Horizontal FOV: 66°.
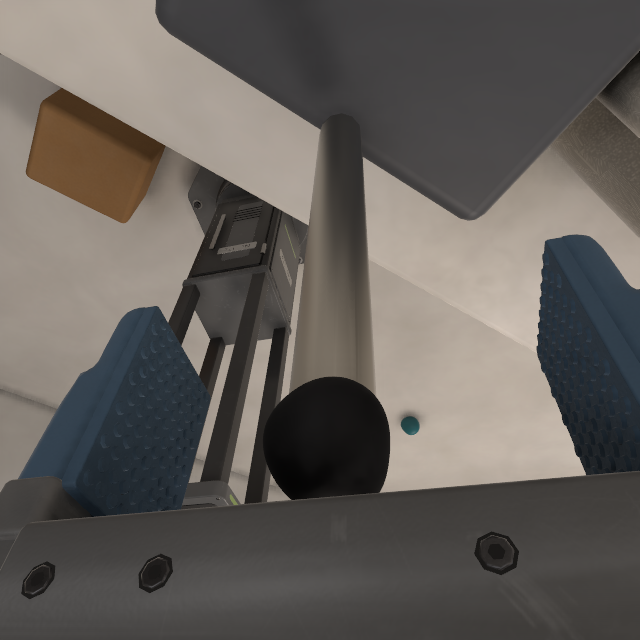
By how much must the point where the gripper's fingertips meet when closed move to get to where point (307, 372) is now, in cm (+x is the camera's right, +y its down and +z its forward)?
(-1.2, 1.2, 0.7)

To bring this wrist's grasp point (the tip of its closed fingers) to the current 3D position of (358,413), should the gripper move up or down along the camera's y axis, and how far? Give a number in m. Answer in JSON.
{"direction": "down", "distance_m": 0.020}

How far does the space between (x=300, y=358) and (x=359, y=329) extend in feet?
0.069

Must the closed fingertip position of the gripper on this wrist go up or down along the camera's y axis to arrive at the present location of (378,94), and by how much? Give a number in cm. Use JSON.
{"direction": "up", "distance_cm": 14.4}

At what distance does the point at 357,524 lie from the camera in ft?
0.207

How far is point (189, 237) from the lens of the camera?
4.554 ft

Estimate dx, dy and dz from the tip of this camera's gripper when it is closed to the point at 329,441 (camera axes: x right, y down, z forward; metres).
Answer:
(-0.006, 0.026, -0.015)

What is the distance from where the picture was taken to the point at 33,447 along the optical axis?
1.792 m

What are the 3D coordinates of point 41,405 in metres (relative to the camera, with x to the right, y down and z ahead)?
(-1.082, 0.332, 1.906)

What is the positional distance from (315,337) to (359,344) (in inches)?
0.53

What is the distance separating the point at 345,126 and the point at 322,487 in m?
0.223

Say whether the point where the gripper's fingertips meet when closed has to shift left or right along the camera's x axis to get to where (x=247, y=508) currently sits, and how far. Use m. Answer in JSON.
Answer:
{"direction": "left", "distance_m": 0.019}

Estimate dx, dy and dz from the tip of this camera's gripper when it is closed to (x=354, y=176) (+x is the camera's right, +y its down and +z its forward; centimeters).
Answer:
(0.8, -7.1, 10.4)

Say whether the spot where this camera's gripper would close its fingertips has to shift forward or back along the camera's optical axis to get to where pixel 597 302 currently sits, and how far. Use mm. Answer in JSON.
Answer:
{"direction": "back", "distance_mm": 39}

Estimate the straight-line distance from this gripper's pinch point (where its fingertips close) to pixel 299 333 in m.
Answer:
0.029

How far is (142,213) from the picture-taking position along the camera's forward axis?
1.344 metres

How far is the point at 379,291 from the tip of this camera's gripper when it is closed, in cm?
136.7

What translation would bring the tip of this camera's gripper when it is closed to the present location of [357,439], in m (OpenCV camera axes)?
(0.001, 0.026, -0.012)

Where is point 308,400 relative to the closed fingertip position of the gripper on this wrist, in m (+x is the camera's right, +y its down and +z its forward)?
(-0.011, 0.017, -0.009)

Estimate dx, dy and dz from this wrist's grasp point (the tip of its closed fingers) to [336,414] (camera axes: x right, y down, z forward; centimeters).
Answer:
(-0.5, 2.0, -1.2)
